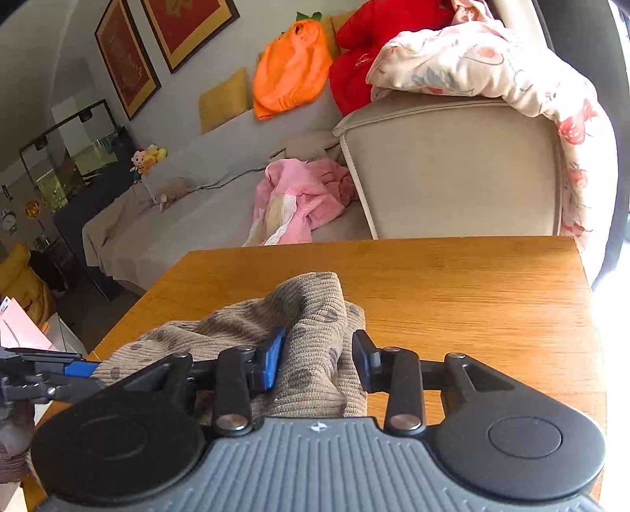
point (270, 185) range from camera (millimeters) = 561
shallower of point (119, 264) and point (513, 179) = point (513, 179)
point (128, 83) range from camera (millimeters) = 1653
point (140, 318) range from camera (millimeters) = 386
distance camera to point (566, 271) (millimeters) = 176
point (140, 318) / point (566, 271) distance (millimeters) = 523
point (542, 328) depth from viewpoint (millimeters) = 154
